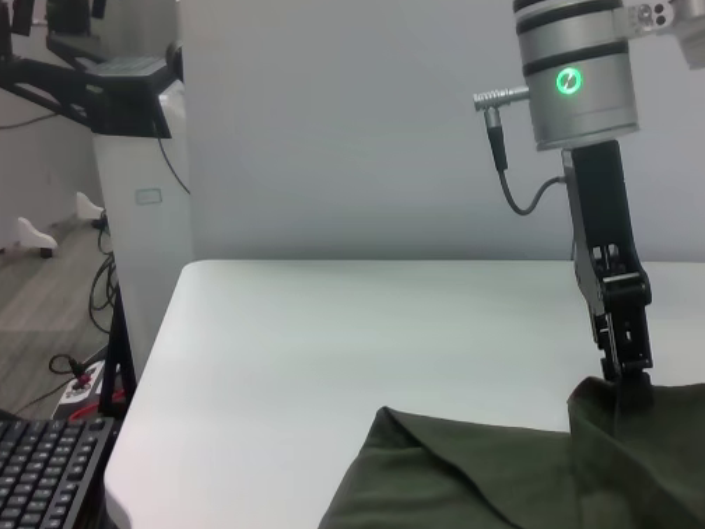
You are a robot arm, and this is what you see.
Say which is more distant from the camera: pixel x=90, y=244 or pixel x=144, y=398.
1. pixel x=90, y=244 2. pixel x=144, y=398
1. pixel x=90, y=244
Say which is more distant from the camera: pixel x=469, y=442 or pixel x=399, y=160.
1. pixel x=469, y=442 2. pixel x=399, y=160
2. pixel x=399, y=160
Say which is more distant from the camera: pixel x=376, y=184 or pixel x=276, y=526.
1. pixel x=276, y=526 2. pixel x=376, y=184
2. pixel x=376, y=184
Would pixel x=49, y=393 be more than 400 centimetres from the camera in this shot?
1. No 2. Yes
1. No
